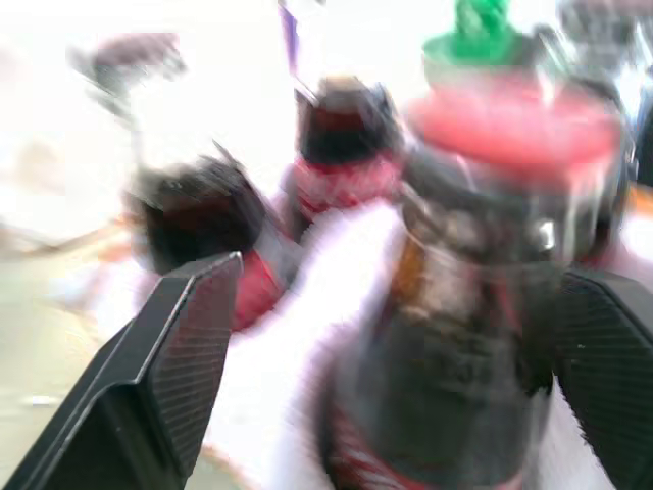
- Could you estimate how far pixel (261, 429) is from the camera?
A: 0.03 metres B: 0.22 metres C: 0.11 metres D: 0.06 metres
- C: 0.11 metres
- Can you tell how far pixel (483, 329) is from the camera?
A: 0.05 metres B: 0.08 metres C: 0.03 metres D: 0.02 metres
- B: 0.08 metres
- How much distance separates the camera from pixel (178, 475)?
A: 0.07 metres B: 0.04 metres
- A: 0.07 metres
